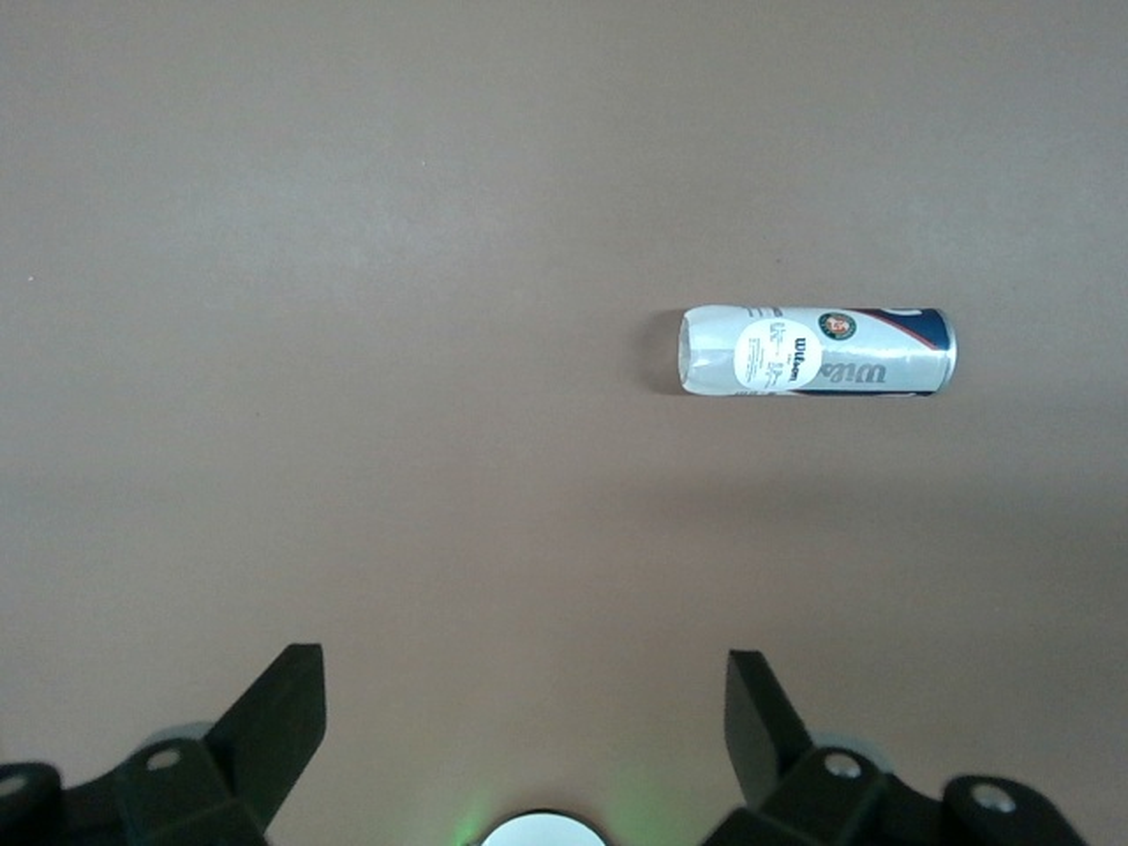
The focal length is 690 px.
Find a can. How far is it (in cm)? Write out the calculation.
Pixel: (737, 351)
Endpoints: (817, 309), (817, 395)
Size in the image = 395 - 309 = 86 px
True size ≈ 7.0 cm
Distance from the camera = focal length * true size / size in the image = 690 * 7.0 / 86 = 56.2 cm
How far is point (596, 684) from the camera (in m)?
0.680
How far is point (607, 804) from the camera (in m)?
0.706
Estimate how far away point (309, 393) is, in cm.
62.6
